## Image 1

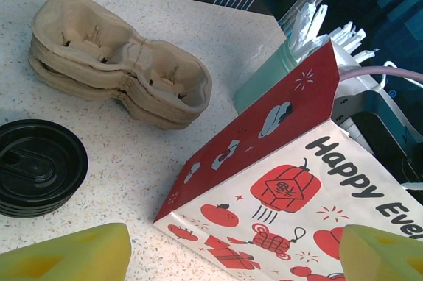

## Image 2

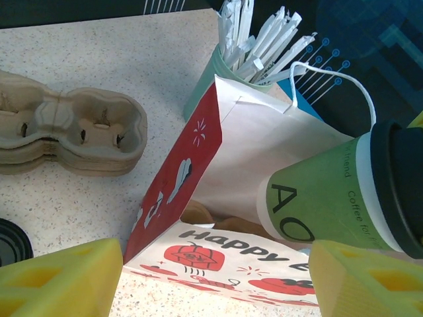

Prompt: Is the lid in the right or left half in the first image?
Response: left

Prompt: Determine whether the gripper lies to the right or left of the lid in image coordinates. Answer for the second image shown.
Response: left

